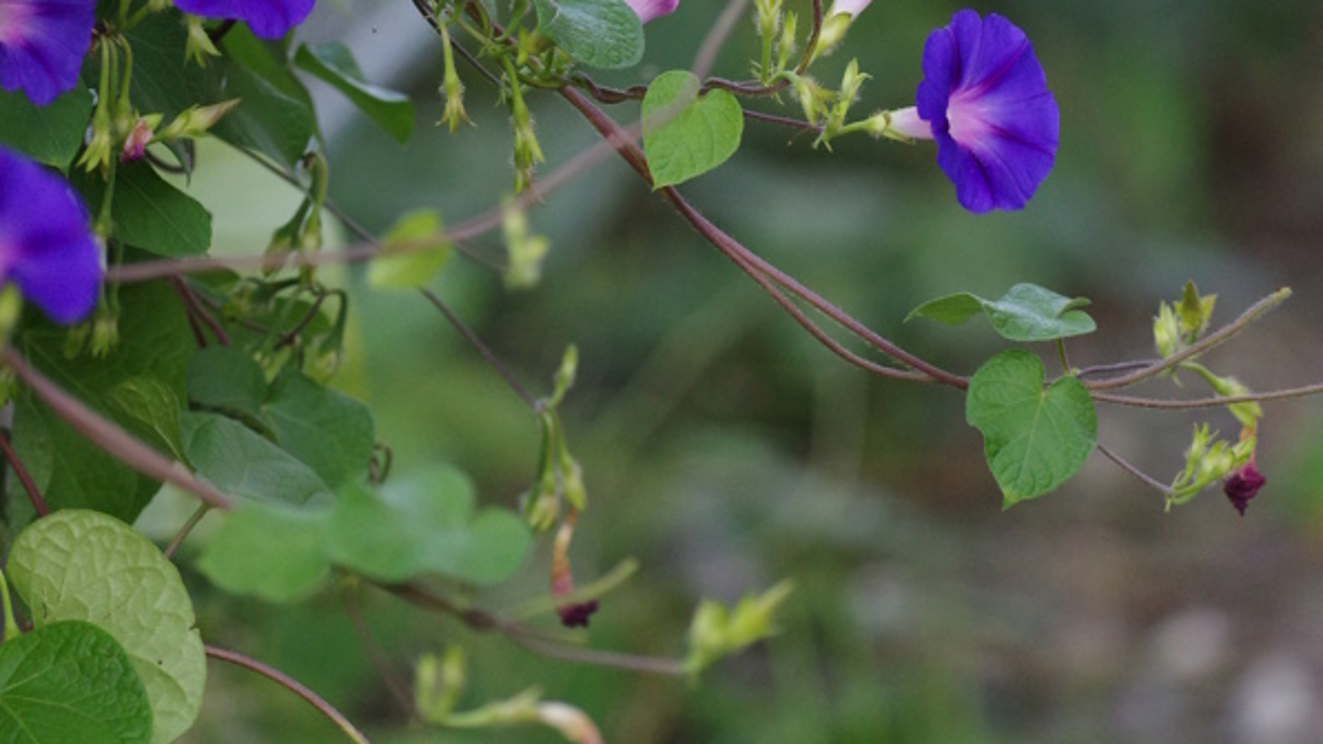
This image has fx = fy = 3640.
1. farther from camera: the flower trumpet shape at (12, 226) or the green leaf at (118, 607)?
The green leaf.
2. How far does the spot at pixel (490, 548) lie from the point of view of this shot?
Roughly 86.6 cm.
3. Tell me how far into the scene the spot at pixel (1022, 461) sits, measured from the camera.
Roughly 98.4 cm.
4. For the log: distance between the flower trumpet shape at (12, 226) and the green leaf at (118, 607)?
Roughly 23.1 cm.
